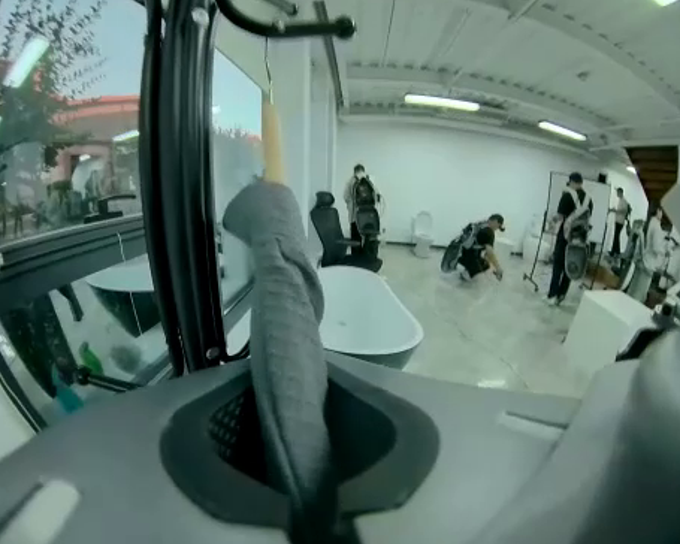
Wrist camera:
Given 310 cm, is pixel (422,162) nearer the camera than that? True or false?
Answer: False
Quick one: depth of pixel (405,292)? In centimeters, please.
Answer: 274.1 cm
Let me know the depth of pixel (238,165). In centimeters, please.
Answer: 99.8 cm
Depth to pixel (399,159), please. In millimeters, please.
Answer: 4034 mm
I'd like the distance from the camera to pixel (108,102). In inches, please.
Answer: 10.8 in
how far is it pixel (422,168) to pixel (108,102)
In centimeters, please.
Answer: 464.3 cm
